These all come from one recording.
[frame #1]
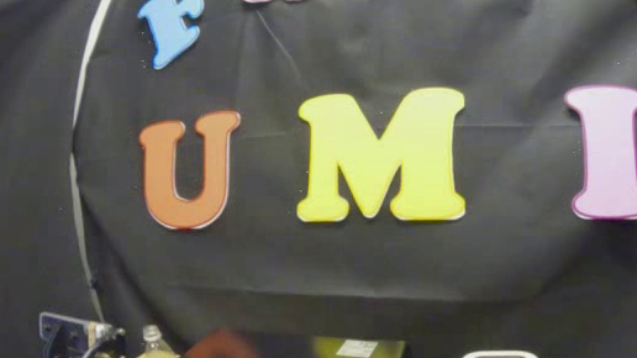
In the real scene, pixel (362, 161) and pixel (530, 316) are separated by 19 in, point to point.
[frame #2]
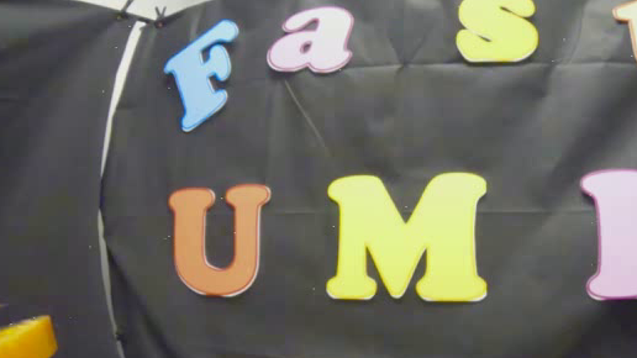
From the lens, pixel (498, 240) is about 29 in away.
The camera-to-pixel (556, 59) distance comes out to 30 in.
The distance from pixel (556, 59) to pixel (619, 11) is 10 in.
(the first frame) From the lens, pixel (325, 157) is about 33 in away.
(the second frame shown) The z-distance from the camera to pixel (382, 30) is 38 in.
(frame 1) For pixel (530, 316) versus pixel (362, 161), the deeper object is pixel (362, 161).
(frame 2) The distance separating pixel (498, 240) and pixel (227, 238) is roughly 26 in.
